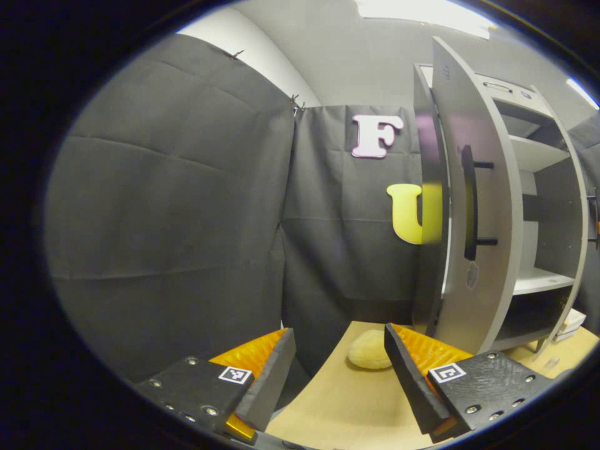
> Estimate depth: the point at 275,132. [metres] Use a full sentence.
In this image, the depth of the point at 275,132 is roughly 0.973 metres.
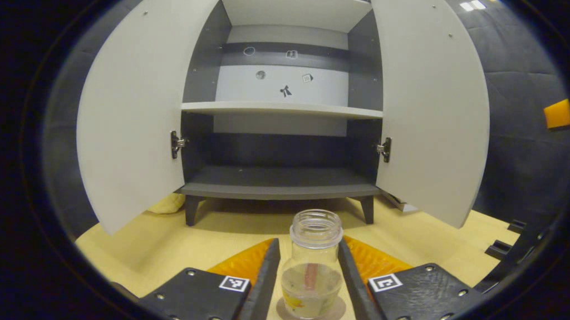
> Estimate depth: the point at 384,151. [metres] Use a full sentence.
In this image, the depth of the point at 384,151 is roughly 0.362 metres.
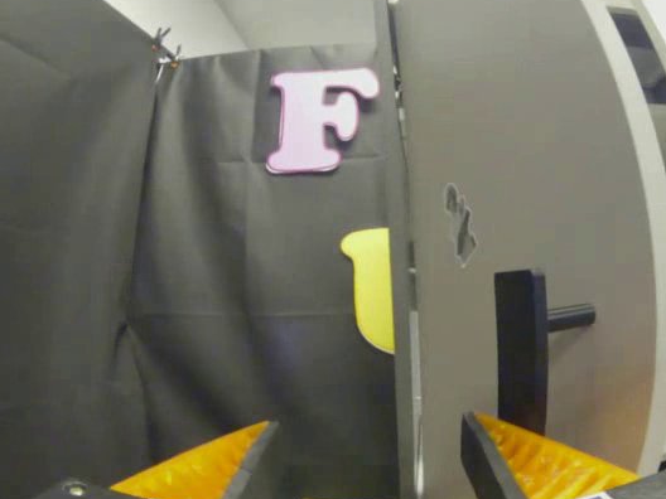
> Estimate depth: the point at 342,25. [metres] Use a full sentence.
In this image, the depth of the point at 342,25 is roughly 2.655 metres.
